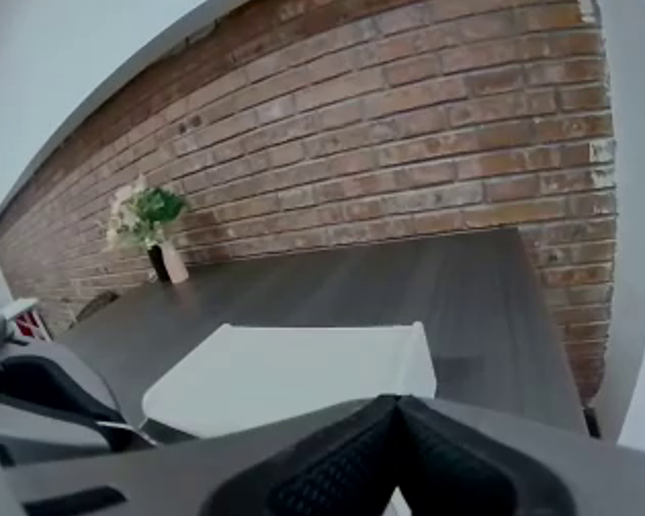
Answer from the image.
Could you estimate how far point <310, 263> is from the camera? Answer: 77.7 centimeters
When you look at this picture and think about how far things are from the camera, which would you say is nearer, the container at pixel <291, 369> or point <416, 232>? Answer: the container at pixel <291, 369>
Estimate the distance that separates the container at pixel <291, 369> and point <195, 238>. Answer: 92.8 centimeters
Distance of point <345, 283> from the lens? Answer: 60.0 centimeters
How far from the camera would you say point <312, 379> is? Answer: 25.2 centimeters
